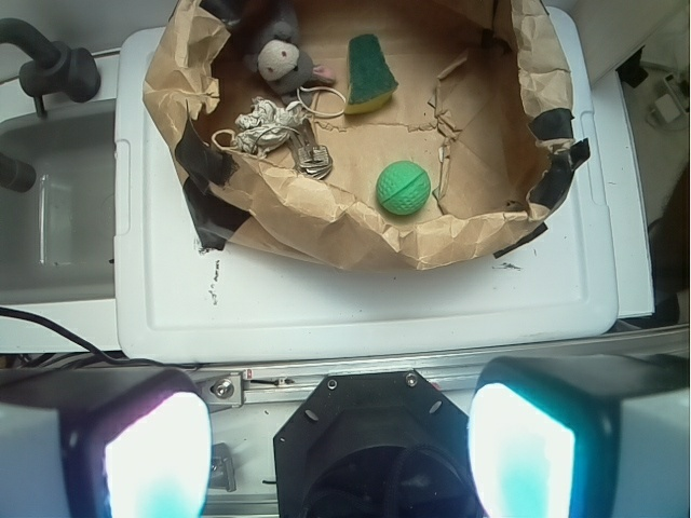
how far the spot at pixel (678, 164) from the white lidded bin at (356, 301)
Approximately 313 millimetres.
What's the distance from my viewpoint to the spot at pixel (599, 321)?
The camera is 275 millimetres from the spot at pixel (599, 321).
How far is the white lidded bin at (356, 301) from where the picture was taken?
285 millimetres.
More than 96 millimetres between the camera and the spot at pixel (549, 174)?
yes
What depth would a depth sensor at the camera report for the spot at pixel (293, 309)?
The depth is 287 millimetres.
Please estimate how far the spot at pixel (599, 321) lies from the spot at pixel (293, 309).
It comes to 249 millimetres.
